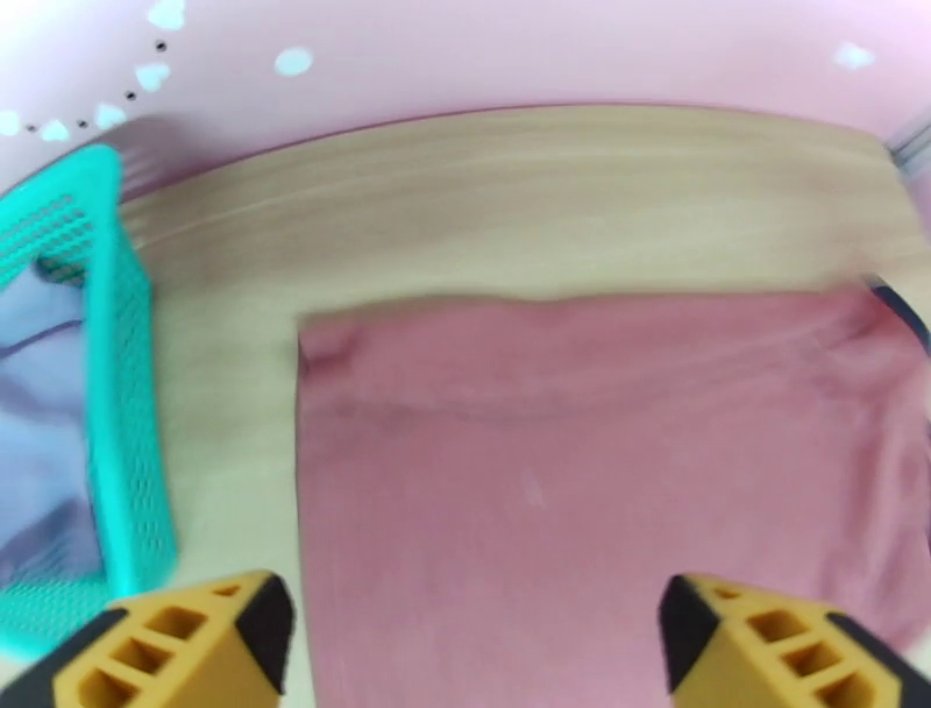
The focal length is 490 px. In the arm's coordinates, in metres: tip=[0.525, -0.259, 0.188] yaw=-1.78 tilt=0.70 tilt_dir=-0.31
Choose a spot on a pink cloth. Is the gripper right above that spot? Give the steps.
Pink cloth: at (516, 466)
Spot straight below the gripper: (443, 522)
Error right in the image ≈ 0.039 m
Error up in the image ≈ 0.032 m
Image right, in the arm's axes = (cos(yaw), sin(yaw)) = (cos(-1.78), sin(-1.78)) = (-0.208, -0.978)
Image up, in the arm's axes = (-sin(yaw), cos(yaw)) = (0.978, -0.208)
Move = error right × image right + error up × image up = 0.039 × (-0.208, -0.978) + 0.032 × (0.978, -0.208) = (0.023, -0.045) m
Target = tip + move = (0.525, -0.259) + (0.023, -0.045) = (0.548, -0.304) m
Length of the move = √(0.023² + (-0.045)²) = 0.051 m
Lined up (within 0.02 m)? 0.051 ≥ 0.02, so no
